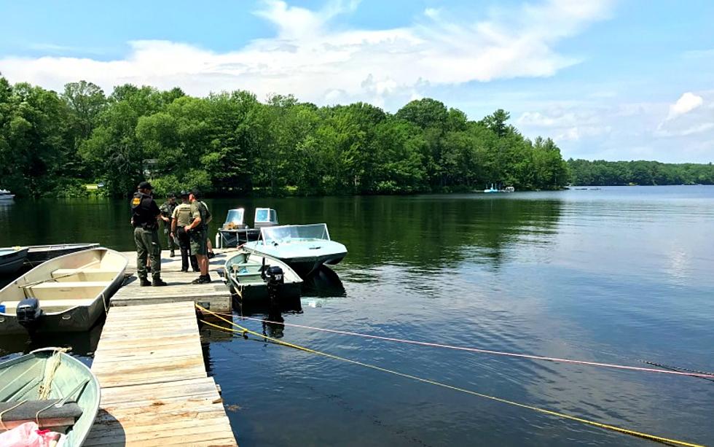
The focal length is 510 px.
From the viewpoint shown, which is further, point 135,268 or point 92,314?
point 135,268

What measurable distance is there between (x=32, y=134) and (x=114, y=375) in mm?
78546

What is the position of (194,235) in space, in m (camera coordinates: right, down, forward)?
(-4.54, 0.35, 14.27)

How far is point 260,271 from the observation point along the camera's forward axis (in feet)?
52.9

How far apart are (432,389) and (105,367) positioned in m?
5.50

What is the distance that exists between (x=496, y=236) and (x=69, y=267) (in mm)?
25530

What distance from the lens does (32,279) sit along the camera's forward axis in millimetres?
13859

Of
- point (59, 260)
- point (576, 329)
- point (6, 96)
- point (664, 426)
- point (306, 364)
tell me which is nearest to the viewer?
point (664, 426)

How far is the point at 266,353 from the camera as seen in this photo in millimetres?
11000

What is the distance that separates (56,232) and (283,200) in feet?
136

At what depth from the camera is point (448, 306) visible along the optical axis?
50.1ft

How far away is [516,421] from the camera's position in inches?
313

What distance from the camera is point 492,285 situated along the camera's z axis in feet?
60.8

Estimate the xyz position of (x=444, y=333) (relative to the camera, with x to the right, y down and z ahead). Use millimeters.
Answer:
(2134, 2696, 12484)

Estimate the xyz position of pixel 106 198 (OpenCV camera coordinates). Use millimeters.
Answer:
(-37046, -3656, 75188)

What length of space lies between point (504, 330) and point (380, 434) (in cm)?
625

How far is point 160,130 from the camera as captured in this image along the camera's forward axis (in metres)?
76.8

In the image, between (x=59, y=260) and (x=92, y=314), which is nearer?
(x=92, y=314)

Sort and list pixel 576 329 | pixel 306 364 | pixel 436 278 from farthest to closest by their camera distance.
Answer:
pixel 436 278 → pixel 576 329 → pixel 306 364

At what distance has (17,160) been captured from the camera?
69.9 metres

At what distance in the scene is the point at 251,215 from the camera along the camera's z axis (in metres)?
48.8

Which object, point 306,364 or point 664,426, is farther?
point 306,364

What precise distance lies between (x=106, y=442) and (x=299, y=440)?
2651 millimetres
